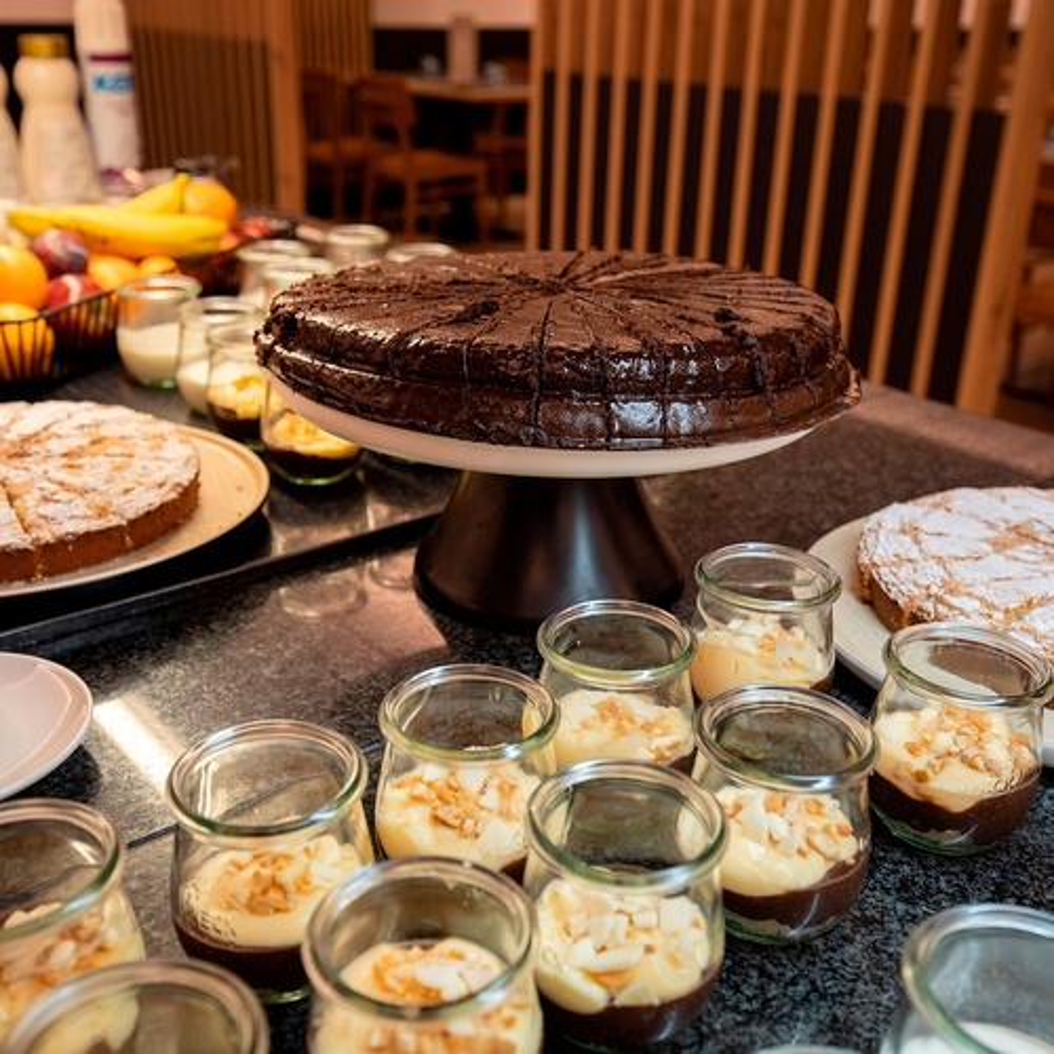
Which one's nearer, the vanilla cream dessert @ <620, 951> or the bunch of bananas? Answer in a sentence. Comparing the vanilla cream dessert @ <620, 951> with the bunch of bananas, the nearer to the camera is the vanilla cream dessert.
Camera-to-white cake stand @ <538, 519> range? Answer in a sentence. Along the camera's viewing axis, the white cake stand @ <538, 519> is 856mm out.
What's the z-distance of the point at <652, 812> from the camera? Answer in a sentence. Seen from the camera, the point at <652, 812> lies at a depth of 659mm.
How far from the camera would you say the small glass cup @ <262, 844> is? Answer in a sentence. The small glass cup @ <262, 844> sits 634mm from the camera.
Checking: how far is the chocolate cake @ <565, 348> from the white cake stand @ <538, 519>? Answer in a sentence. The chocolate cake @ <565, 348> and the white cake stand @ <538, 519> are 108mm apart.
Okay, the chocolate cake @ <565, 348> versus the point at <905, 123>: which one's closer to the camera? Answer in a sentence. Out of the chocolate cake @ <565, 348> and the point at <905, 123>, closest to the camera is the chocolate cake @ <565, 348>.
